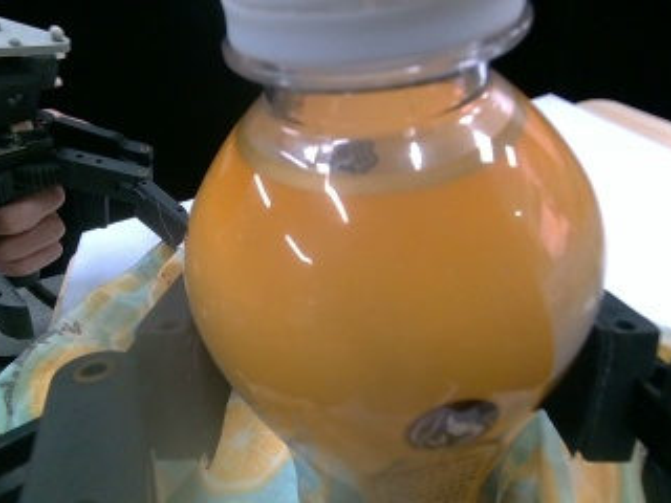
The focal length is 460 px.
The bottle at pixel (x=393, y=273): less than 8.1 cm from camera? Yes.
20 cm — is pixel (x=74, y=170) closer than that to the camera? No.
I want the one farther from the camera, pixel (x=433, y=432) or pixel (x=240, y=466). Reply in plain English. It's pixel (x=240, y=466).
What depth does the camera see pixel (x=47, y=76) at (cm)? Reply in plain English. Depth: 22.5 cm.
